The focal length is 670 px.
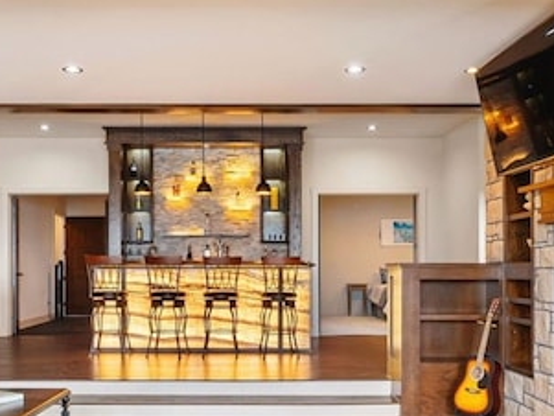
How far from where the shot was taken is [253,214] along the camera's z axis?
32.3ft

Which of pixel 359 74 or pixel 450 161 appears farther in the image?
pixel 450 161

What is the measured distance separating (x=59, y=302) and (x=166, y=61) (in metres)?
8.45

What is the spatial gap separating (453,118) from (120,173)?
4427 mm

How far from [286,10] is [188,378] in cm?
327

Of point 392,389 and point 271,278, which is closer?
point 392,389

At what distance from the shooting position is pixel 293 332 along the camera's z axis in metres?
7.96

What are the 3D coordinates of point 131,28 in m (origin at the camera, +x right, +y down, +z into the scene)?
(-0.96, -1.17, 4.47)

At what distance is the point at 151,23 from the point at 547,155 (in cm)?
271

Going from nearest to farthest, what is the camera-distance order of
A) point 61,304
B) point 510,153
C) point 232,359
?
point 510,153 → point 232,359 → point 61,304

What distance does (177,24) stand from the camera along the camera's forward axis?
14.5 feet

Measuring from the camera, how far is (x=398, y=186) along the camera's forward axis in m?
9.99

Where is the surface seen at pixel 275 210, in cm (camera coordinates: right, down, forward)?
(-4, 5, 988)

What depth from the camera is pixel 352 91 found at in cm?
632

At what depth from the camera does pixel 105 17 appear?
427 centimetres

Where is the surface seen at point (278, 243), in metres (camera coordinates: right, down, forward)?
(0.01, 0.53, 9.80)

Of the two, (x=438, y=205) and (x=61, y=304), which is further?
(x=61, y=304)

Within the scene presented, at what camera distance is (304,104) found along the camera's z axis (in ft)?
22.2

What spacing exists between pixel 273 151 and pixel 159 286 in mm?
2977

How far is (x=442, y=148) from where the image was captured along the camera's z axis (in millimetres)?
10001

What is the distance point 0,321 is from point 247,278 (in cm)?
366

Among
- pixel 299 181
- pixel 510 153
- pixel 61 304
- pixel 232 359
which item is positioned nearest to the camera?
pixel 510 153

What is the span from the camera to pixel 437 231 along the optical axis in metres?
9.94
